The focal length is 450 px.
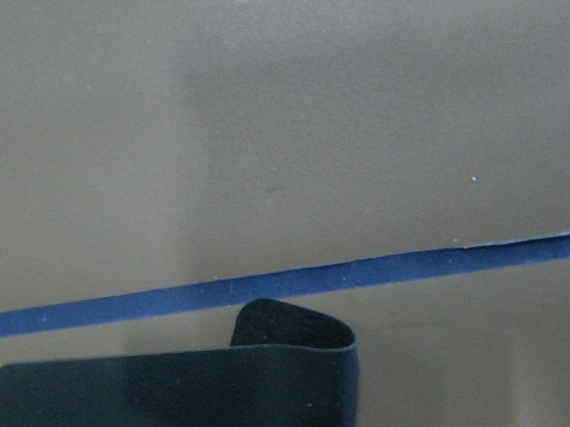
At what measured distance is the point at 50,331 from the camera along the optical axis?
0.18m

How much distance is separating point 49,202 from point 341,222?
0.12 m

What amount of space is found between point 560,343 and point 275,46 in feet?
0.49

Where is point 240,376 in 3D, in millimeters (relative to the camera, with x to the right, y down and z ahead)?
(-15, 55, 153)

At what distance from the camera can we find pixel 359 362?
0.17m

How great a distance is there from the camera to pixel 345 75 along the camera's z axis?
0.551ft

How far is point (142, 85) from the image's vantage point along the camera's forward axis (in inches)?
6.91

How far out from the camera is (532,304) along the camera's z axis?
16.1cm

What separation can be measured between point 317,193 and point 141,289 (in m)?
0.08

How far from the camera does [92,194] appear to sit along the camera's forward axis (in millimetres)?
178

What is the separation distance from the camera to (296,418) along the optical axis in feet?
0.49

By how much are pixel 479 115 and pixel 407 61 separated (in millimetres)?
33

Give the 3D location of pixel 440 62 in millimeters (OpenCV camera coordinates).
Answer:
(56, -55, 165)

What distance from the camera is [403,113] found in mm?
166

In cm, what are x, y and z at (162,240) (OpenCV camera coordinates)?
(-4.8, 1.1, 17.5)

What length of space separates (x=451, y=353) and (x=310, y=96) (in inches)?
4.22

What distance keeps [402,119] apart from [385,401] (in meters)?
0.10

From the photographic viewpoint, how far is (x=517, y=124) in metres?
0.16
